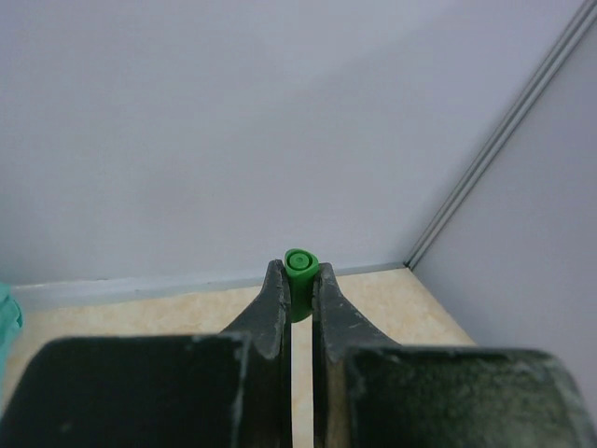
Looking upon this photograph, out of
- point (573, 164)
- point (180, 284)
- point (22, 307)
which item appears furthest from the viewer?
point (573, 164)

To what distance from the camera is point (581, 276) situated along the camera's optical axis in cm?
74.2

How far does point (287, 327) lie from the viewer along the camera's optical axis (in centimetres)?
8.4

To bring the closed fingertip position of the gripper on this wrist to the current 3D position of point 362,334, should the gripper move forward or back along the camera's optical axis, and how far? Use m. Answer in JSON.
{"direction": "back", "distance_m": 0.071}

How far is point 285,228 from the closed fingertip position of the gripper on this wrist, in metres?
0.588

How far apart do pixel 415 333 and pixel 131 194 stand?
2.135 ft

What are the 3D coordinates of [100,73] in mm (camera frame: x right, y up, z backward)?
(-233, 174, -414)

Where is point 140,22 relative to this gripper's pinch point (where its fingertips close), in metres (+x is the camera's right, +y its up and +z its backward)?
(-0.182, 0.243, -0.250)

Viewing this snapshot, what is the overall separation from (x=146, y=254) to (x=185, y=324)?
135 millimetres

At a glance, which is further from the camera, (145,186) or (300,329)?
(145,186)

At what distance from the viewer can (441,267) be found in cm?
100.5

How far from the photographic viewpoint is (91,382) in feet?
0.106

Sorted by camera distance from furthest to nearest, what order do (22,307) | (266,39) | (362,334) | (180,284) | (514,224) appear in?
(514,224) > (180,284) > (22,307) > (266,39) > (362,334)

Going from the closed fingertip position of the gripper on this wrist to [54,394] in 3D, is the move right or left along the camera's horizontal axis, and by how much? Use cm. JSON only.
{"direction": "left", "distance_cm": 2.3}

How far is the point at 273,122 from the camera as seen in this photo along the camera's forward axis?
56.2cm

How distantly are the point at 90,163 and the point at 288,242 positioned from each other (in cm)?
40.3

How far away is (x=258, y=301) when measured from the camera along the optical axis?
0.100 meters

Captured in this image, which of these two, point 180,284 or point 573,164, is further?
point 573,164

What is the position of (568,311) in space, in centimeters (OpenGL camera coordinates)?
(55.9, -18.3, -76.0)

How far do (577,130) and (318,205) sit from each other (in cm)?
56.1

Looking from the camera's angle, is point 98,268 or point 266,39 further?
point 98,268

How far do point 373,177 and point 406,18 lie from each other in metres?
0.305

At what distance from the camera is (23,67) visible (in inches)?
14.93

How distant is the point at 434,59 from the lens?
24.63 inches

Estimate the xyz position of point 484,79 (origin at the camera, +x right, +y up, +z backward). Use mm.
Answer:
(362, 289, -721)

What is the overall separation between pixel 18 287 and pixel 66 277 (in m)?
0.062

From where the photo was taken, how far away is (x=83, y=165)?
472mm
